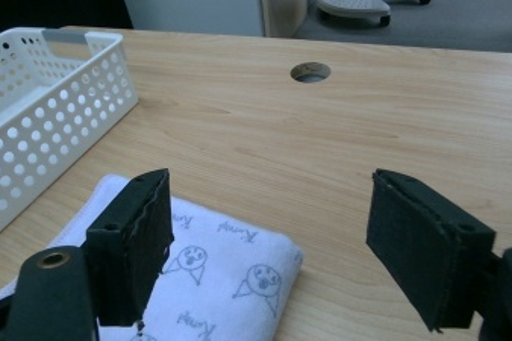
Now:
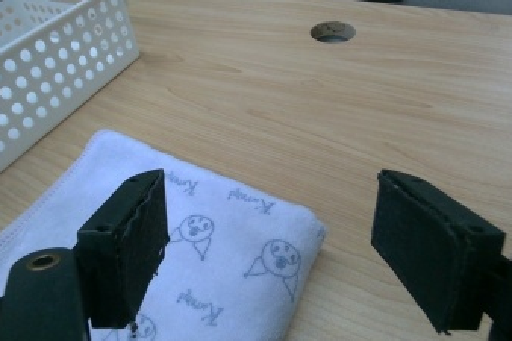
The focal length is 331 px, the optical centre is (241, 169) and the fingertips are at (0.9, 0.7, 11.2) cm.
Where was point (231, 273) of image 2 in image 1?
[221, 295]
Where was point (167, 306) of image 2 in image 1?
[169, 327]
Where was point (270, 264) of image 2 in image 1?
[254, 285]
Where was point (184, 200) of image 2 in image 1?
[181, 234]
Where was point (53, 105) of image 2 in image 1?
[63, 152]
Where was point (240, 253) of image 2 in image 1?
[229, 278]
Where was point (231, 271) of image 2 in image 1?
[222, 293]
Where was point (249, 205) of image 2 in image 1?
[235, 235]
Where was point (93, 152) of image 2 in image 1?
[101, 194]
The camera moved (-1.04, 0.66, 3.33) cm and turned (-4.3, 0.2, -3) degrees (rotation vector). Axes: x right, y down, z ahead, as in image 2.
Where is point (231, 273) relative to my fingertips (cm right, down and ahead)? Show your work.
Same point in image 1: (221, 295)
Lens distortion: small
Without the rotation = (221, 295) rotated by (4.3, -0.2, 3) degrees = (215, 266)
Disparity in x = 215 - 231 = -16 px
Pixels from centre = 215 - 241 = -26 px
Depth = (focal length * move right - pixels from centre * move ahead) / disparity = (331 * (-1.04) - (-26) * 3.33) / (-16) = (-344.24 - (-86.58)) / (-16) = -257.66 / (-16) = 16.1 cm
Right of the camera = (x - centre x) * depth / focal length = (231 - 241) * 16.1 / 331 = -0.5 cm
Down from the camera = (y - centre y) * depth / focal length = (273 - 169) * 16.1 / 331 = 5.1 cm
Offset = (right, down, depth) - fingertips = (-0.5, 5.1, 16.1) - (0.9, 0.7, 11.2) = (-1.4, 4.4, 4.9) cm
Is that point where the fingertips would close? no
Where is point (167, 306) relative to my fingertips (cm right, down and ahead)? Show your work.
Same point in image 1: (169, 327)
Lens distortion: small
Without the rotation = (169, 327) rotated by (4.3, -0.2, 3) degrees = (163, 294)
Disparity in y = 294 - 306 = -12 px
Pixels from centre = 294 - 169 = 125 px
Depth = (focal length * move down - pixels from centre * move ahead) / disparity = (331 * 0.66 - 125 * 3.33) / (-12) = (218.46 - 416.25) / (-12) = -197.79 / (-12) = 16.5 cm
Right of the camera = (x - centre x) * depth / focal length = (167 - 241) * 16.5 / 331 = -3.7 cm
Down from the camera = (y - centre y) * depth / focal length = (306 - 169) * 16.5 / 331 = 6.8 cm
Offset = (right, down, depth) - fingertips = (-3.7, 6.8, 16.5) - (0.9, 0.7, 11.2) = (-4.6, 6.1, 5.3) cm
Is that point where the fingertips would close? no
